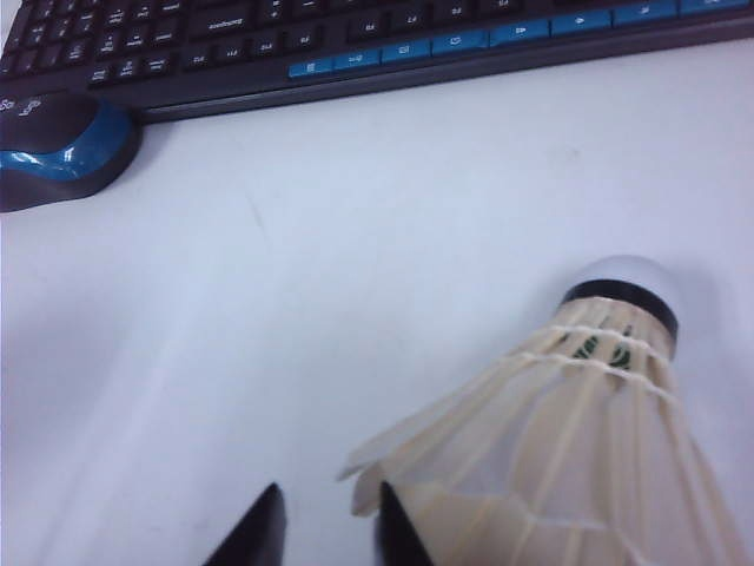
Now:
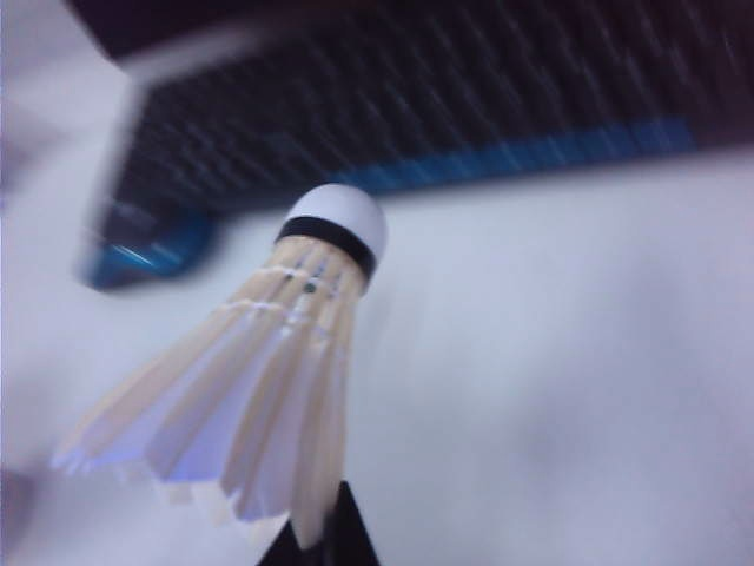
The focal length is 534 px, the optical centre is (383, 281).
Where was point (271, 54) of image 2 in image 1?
out of view
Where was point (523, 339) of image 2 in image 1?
[534, 235]
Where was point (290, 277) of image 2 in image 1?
moved
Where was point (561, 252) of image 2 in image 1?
[572, 132]
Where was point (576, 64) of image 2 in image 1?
out of view
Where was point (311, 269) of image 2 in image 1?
moved
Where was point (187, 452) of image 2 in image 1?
moved
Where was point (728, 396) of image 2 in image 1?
out of view
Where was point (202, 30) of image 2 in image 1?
out of view
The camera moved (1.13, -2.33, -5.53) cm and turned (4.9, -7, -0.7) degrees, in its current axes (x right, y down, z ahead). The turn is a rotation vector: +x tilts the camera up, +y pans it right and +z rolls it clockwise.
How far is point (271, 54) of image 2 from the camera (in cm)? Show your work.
In image 1: out of view, so can't triangulate
Estimated depth ≈ 38.7 cm
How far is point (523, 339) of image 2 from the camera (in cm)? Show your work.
In image 1: (534, 235)
Lens distortion: small
Corrected for the turn = (534, 235) rotated by (-4.9, 7, 0.7) degrees = (607, 282)
Parallax in x = 607 − 523 = 84 px
Pixels from centre = 607 − 383 = 224 px
Depth = (focal length × move right − pixels from centre × move ahead) ÷ parallax = (534 × 1.13 − 224 × (-5.53)) ÷ 84 = (603.42 − (-1238.72)) ÷ 84 = 1842.14 ÷ 84 = 21.9 cm
